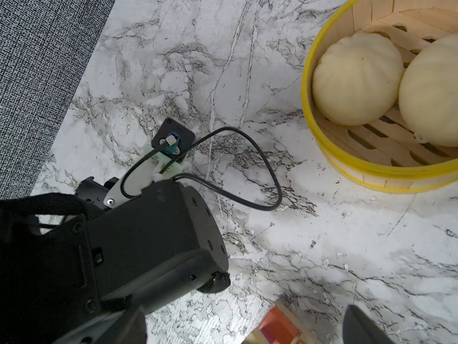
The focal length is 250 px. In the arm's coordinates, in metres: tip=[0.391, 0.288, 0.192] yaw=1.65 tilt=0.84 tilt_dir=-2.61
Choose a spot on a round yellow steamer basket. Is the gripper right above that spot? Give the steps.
Round yellow steamer basket: pixel (426, 3)
Where the gripper would land: (319, 276)
Error right in the image ≈ 0.118 m
Error up in the image ≈ 0.220 m
Image right, in the arm's axes = (cos(yaw), sin(yaw)) = (cos(1.65), sin(1.65)) = (-0.079, 0.997)
Image up, in the arm's axes = (-sin(yaw), cos(yaw)) = (-0.997, -0.079)
Move = error right * image right + error up * image up = 0.118 * (-0.079, 0.997) + 0.220 * (-0.997, -0.079) = (-0.229, 0.100) m
Target = tip + move = (0.391, 0.288) + (-0.229, 0.100) = (0.162, 0.388) m
Length of the move = sqrt((-0.229)^2 + 0.100^2) = 0.250 m
Lined up (within 0.02 m)? 0.250 >= 0.02, so no
